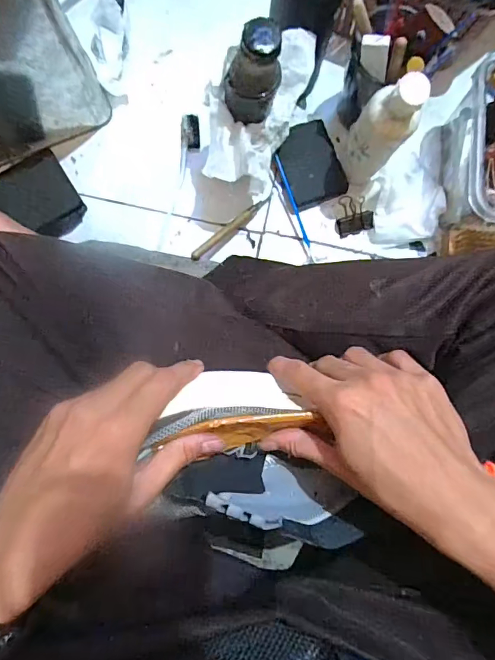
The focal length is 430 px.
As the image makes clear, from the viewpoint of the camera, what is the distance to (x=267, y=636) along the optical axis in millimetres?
306

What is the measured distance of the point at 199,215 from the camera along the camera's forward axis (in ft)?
1.651

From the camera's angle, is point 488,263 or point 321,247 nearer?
point 488,263

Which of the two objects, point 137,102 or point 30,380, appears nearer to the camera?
point 30,380

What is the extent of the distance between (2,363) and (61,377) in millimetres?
40

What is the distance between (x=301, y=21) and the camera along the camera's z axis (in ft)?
1.360

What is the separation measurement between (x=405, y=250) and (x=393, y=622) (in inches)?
14.69

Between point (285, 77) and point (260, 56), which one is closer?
point (260, 56)

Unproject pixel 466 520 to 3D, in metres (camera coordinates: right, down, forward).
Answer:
(0.120, 0.105, 0.238)

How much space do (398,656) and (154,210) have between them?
47.6 cm

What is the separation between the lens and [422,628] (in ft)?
1.046

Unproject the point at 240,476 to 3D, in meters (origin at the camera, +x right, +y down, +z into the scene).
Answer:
(-0.005, 0.111, 0.326)

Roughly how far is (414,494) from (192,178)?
41.0 cm

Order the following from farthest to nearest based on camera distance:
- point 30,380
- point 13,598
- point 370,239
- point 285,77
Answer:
point 370,239, point 285,77, point 30,380, point 13,598

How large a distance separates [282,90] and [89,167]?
0.239m

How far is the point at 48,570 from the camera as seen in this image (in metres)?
0.229

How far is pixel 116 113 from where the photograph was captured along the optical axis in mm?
508

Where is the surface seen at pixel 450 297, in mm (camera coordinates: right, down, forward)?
(166, -27, 352)

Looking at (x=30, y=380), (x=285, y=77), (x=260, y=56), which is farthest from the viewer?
(x=285, y=77)

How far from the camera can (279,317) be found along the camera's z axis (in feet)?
1.289

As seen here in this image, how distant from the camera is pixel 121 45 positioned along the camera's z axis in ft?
1.622

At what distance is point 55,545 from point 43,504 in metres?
0.023

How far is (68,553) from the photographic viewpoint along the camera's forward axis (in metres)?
0.235
